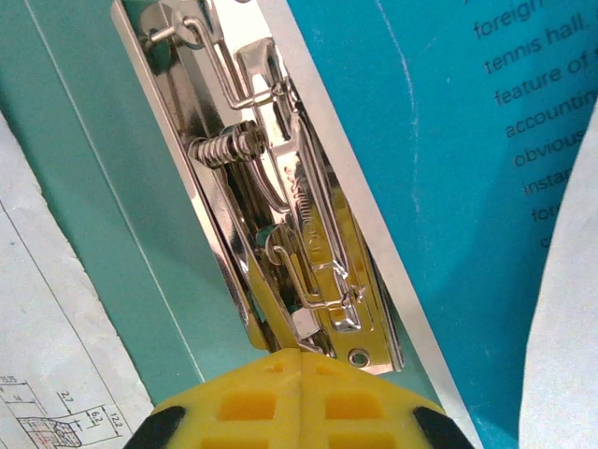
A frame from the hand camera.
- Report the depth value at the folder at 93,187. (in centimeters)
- roughly 8.9cm
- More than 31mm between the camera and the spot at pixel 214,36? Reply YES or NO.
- YES
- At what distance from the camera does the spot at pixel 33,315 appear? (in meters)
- roughly 0.105m
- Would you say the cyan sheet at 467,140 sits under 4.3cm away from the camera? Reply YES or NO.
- NO
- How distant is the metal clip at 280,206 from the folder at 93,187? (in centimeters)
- roughly 4.7cm
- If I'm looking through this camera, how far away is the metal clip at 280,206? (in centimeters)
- roughly 8.3cm
